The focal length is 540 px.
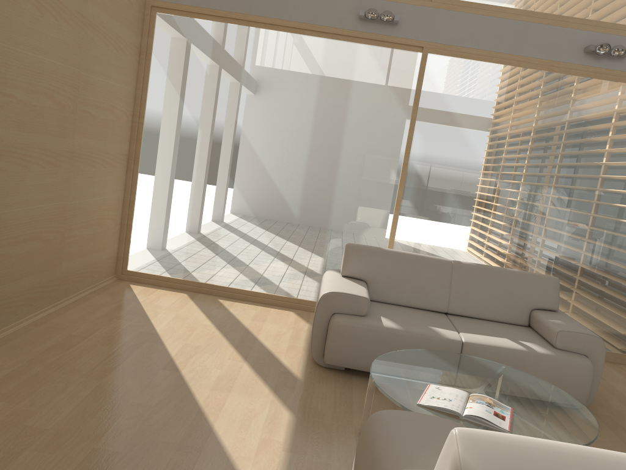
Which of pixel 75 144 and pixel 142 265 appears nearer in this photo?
pixel 75 144

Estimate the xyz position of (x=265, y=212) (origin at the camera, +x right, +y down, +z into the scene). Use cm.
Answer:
(-46, -22, 529)

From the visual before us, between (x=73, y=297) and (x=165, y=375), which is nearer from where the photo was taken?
(x=165, y=375)

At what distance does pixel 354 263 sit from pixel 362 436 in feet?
7.93

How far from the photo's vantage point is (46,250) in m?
4.01

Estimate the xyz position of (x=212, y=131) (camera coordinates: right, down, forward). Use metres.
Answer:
(-0.97, -0.99, 5.22)

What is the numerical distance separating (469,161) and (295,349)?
243 cm

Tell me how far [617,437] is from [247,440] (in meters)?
2.46

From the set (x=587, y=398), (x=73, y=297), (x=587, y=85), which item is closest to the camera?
(x=587, y=398)

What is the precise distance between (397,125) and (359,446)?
11.9 ft

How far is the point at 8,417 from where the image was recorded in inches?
104

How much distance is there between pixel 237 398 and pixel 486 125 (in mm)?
3401

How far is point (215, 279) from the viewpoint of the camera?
5.40 m

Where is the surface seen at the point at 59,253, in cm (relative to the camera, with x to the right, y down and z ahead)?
(-197, 14, 422)

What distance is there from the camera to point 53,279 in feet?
13.8

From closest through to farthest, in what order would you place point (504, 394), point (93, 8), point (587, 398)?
point (504, 394), point (587, 398), point (93, 8)

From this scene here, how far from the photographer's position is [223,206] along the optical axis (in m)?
5.31

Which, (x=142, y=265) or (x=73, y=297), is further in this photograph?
(x=142, y=265)

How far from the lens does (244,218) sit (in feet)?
17.4

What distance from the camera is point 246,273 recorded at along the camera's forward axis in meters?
5.38

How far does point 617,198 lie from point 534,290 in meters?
1.51

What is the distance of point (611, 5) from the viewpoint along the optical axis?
4.87 metres

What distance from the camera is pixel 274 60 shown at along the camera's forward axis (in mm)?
5107
